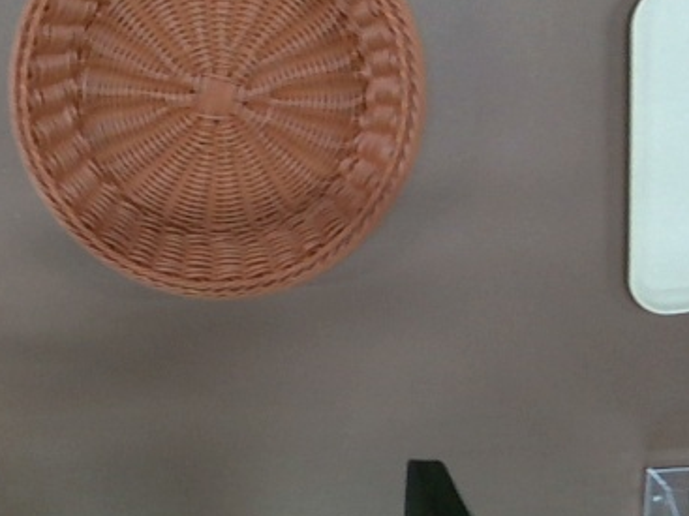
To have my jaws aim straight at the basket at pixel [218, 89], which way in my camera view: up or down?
The gripper should go up.
